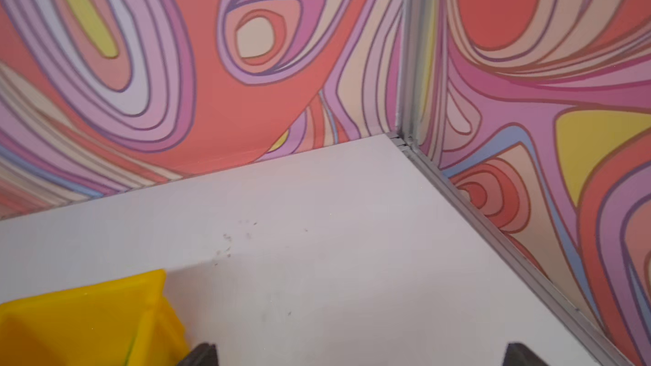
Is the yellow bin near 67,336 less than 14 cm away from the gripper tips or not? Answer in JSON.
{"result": false}

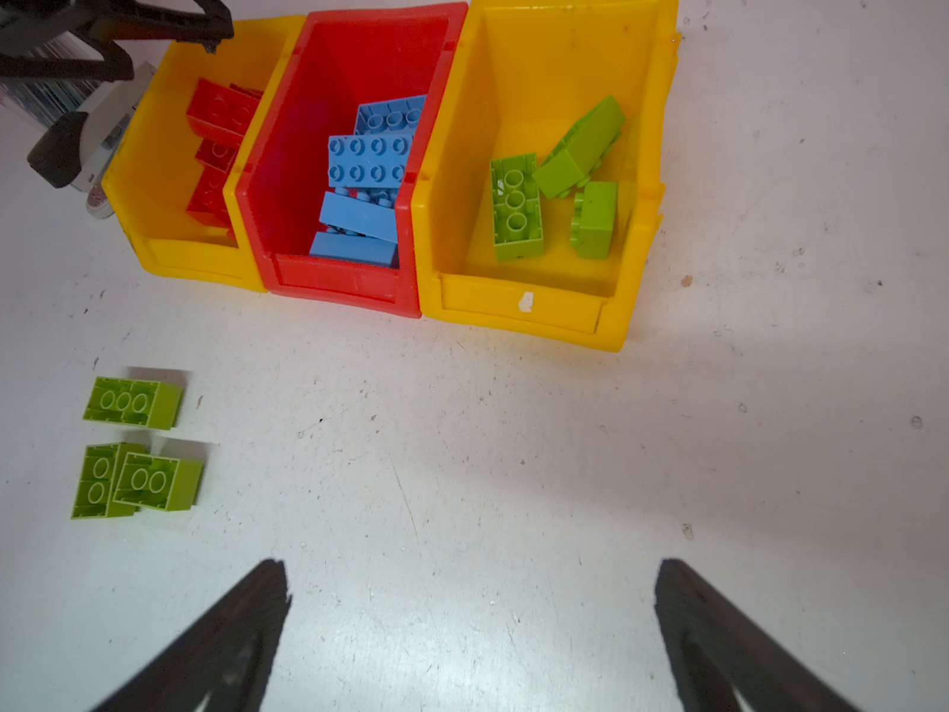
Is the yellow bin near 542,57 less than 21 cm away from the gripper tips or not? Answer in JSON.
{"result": false}

